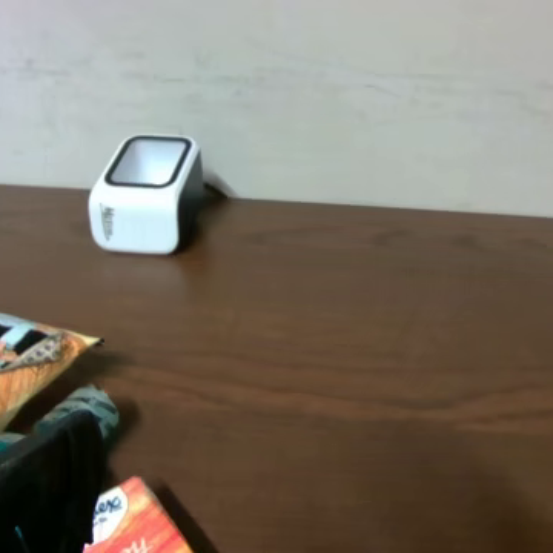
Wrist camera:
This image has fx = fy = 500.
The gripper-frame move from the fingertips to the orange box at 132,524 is 9.6 cm left, 12.3 cm down and 8.3 cm forward.
